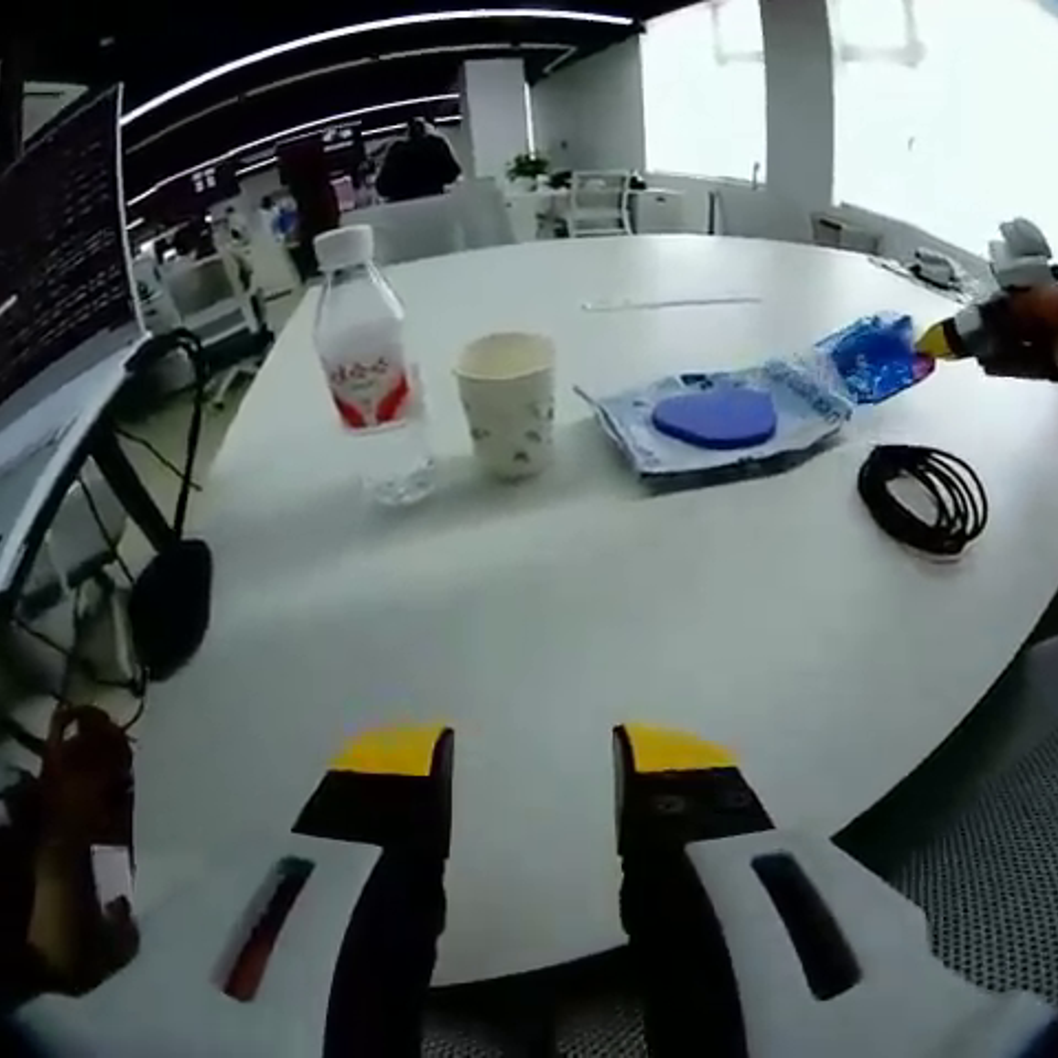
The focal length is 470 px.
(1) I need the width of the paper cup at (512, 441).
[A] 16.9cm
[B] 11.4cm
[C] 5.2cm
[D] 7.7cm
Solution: C
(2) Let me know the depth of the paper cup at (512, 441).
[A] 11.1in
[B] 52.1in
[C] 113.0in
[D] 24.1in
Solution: A
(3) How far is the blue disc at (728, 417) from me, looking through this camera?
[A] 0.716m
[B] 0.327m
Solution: B
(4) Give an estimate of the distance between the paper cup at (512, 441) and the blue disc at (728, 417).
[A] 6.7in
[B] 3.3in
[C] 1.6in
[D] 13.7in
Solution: A
